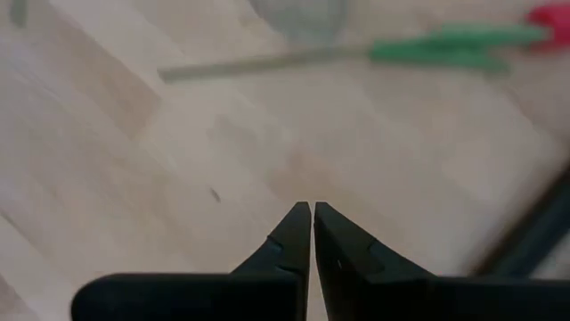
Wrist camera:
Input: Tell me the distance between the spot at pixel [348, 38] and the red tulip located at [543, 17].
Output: 13.8 cm.
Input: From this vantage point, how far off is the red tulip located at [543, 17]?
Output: 20.8 cm.
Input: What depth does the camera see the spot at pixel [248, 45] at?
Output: 25.0 cm.
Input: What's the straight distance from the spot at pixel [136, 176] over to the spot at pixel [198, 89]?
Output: 9.7 cm.
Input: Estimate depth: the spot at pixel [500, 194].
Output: 21.7 cm.
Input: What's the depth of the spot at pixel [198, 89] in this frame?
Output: 25.6 cm.
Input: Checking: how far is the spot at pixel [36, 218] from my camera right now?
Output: 27.7 cm.
